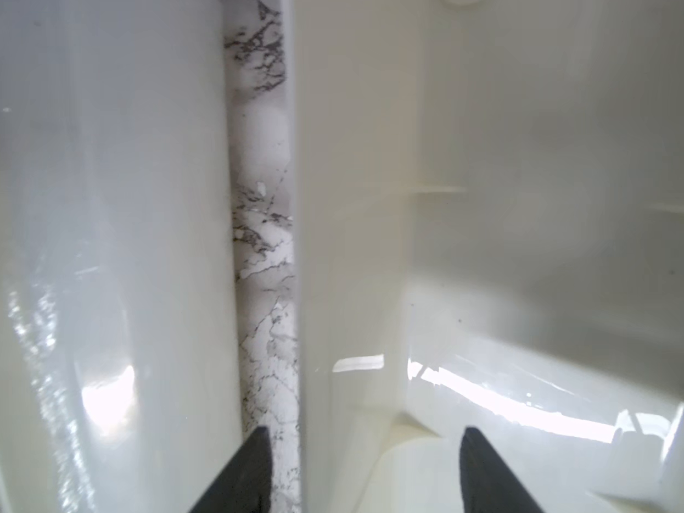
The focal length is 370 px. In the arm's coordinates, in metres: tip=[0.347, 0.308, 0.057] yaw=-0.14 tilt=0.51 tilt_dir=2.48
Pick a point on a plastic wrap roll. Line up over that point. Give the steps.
Plastic wrap roll: at (97, 43)
Spot straight below the gripper: (424, 368)
Offset right in the image ≈ -0.074 m
Offset up in the image ≈ 0.097 m
Image right, in the arm's axes = (cos(yaw), sin(yaw)) = (cos(-0.14), sin(-0.14)) = (0.990, -0.140)
Image up, in the arm's axes = (-sin(yaw), cos(yaw)) = (0.140, 0.990)
Move = offset right × image right + offset up × image up = -0.074 × (0.990, -0.140) + 0.097 × (0.140, 0.990) = (-0.060, 0.106) m
Goal = tip + move = (0.347, 0.308) + (-0.060, 0.106) = (0.287, 0.414) m
Distance to move = √((-0.060)² + 0.106²) = 0.122 m
Already lined up (within 0.02 m)? 0.122 ≥ 0.02, so no
